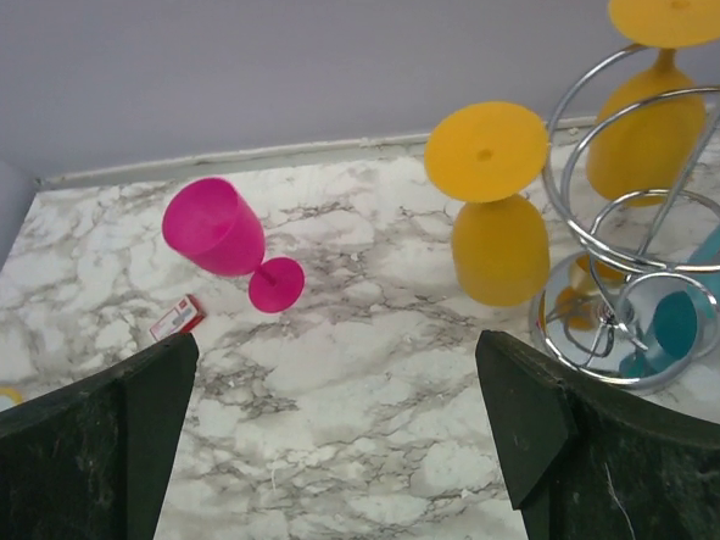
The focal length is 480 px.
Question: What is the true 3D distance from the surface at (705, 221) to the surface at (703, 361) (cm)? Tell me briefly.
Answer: The 3D distance between the surface at (705, 221) and the surface at (703, 361) comes to 14.6 centimeters.

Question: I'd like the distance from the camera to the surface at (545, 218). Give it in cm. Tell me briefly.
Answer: The camera sees the surface at (545, 218) at a depth of 52.8 centimeters.

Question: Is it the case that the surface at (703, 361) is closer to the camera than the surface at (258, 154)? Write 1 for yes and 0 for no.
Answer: 1

